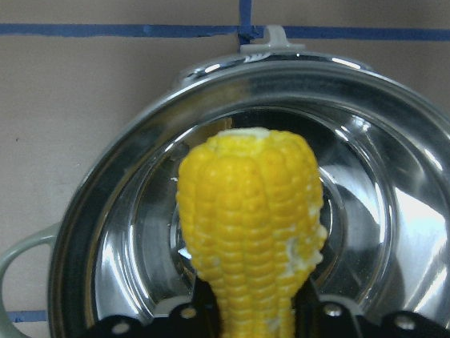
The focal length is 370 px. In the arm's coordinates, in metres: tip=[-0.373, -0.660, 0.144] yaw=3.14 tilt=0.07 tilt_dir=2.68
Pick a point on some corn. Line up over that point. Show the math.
Corn: pixel (251, 191)
Where the gripper would land: (248, 280)
Offset right in the image: about -0.004 m
Offset up in the image: about 0.048 m
Image right, in the arm's axes = (cos(yaw), sin(yaw)) = (cos(3.14), sin(3.14)) = (-1.000, 0.002)
Image up, in the arm's axes = (-sin(yaw), cos(yaw)) = (-0.002, -1.000)
Move = offset right * image right + offset up * image up = -0.004 * (-1.000, 0.002) + 0.048 * (-0.002, -1.000) = (0.004, -0.048) m
New position = tip + move = (-0.373, -0.660) + (0.004, -0.048) = (-0.369, -0.708) m
Distance to move = sqrt(0.004^2 + (-0.048)^2) = 0.048 m
Lined up to begin with (within 0.02 m)? 0.048 >= 0.02, so no
